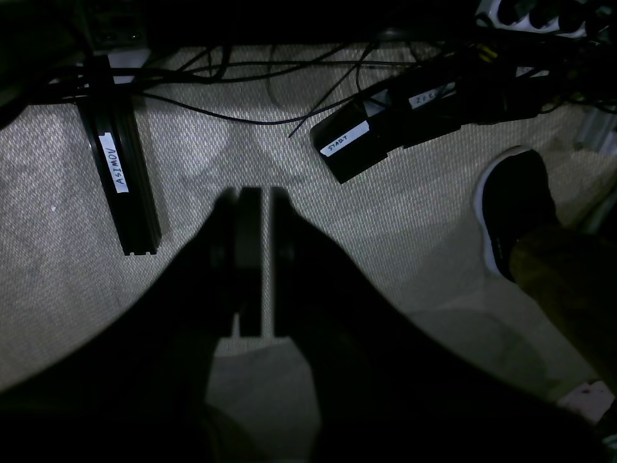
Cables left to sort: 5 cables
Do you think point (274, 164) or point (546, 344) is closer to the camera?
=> point (274, 164)
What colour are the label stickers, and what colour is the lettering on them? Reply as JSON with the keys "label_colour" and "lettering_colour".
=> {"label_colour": "white", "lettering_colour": "black"}
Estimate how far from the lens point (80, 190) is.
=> 52.1 centimetres
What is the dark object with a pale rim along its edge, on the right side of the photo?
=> It is a shoe with a pale sole, worn by a person.
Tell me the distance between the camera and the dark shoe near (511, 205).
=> 64.7 centimetres
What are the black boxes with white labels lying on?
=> Grey woven fabric or carpet
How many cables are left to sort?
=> There are 5 cables left to sort.
